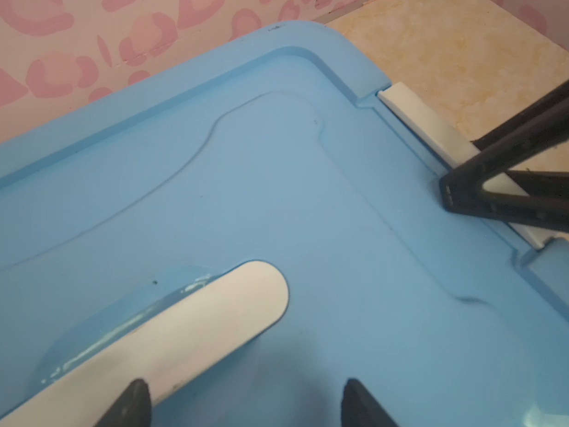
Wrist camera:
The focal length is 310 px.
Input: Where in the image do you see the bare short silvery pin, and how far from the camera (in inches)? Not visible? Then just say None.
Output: None
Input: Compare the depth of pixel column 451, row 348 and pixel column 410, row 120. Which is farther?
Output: pixel column 410, row 120
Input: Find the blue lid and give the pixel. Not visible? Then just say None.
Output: column 290, row 211
